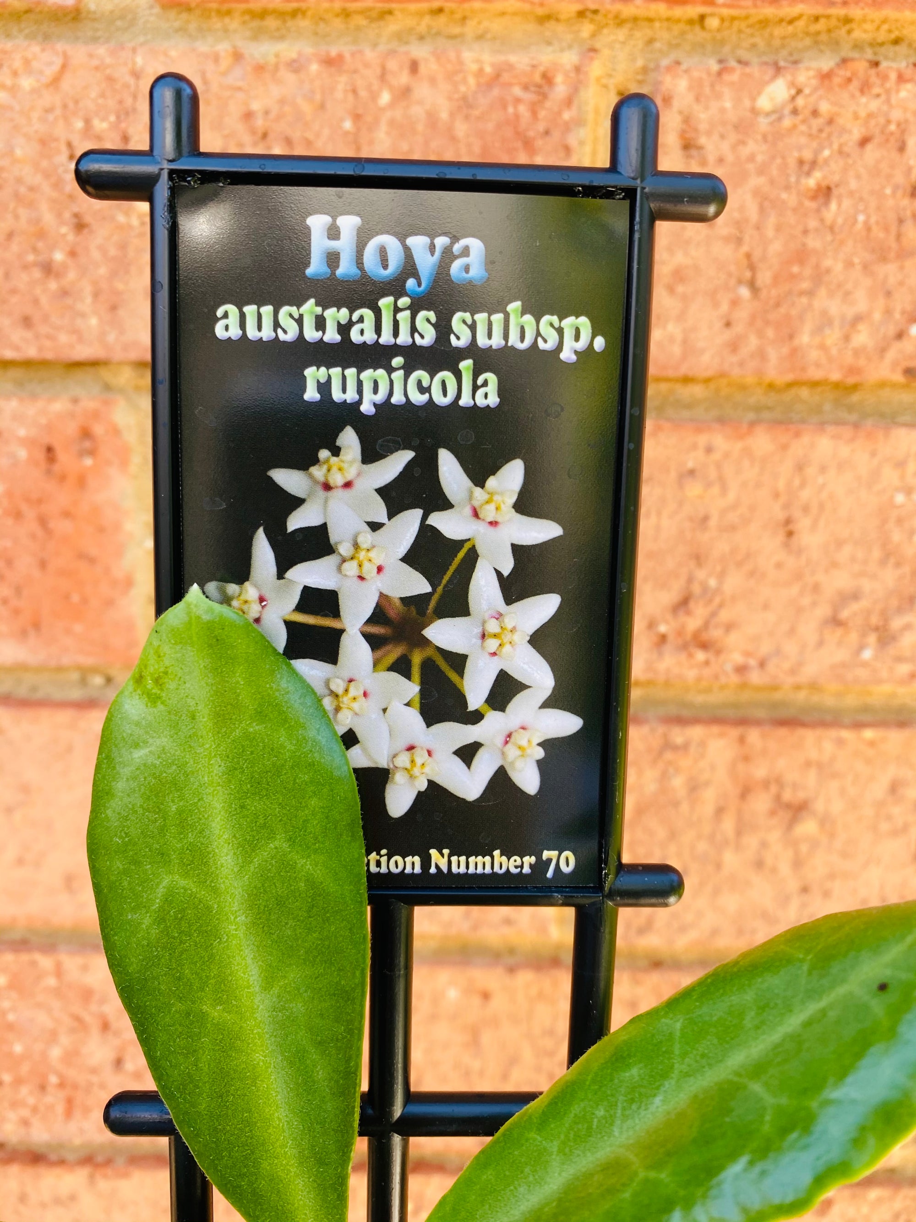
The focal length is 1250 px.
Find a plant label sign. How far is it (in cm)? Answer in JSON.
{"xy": [418, 494], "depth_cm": 25.1}
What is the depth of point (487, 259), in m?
0.242
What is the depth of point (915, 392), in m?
0.322
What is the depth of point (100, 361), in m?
0.317
